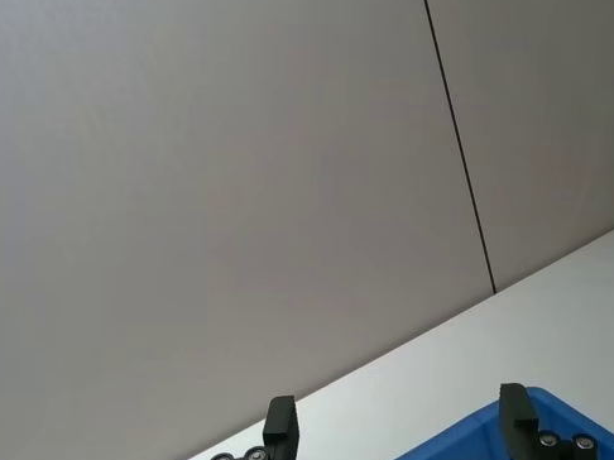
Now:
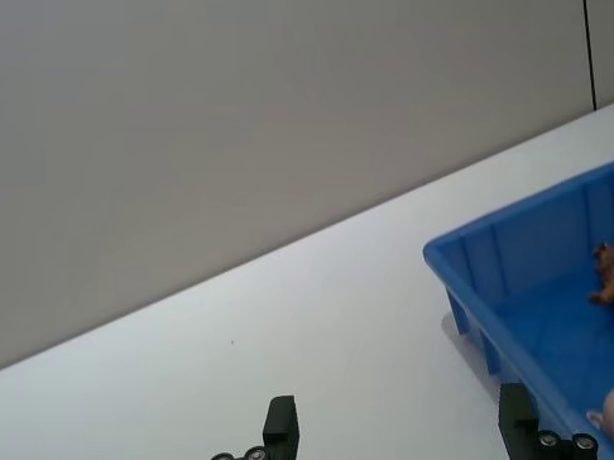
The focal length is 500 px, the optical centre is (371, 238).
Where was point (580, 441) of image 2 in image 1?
on the gripper
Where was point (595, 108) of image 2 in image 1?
[494, 290]
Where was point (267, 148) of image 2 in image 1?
[161, 363]
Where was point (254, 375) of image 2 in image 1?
out of view
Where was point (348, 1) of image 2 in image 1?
[247, 215]
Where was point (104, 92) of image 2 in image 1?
out of view
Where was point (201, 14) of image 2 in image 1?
[90, 236]
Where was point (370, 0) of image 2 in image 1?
[270, 212]
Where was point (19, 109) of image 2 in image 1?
out of view
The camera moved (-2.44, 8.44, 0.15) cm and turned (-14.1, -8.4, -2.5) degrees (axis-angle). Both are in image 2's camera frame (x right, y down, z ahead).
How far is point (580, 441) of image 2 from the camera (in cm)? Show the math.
Match in image 1: it moves with the camera, so can't triangulate
Depth: about 15.2 cm
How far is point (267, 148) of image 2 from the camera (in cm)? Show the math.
Match in image 1: (161, 363)
Lens distortion: small
Corrected for the turn = (161, 363) rotated by (14.1, 8.4, 2.5) degrees = (245, 227)
Disparity in y = 227 - 148 = 79 px
Pixels from centre = 227 - 238 = -11 px
Depth = (focal length * move down - pixels from centre * move ahead) / disparity = (500 * 8.44 - (-11) * 0.15) / 79 = (4220 - (-1.65)) / 79 = 4221.65 / 79 = 53.4 cm
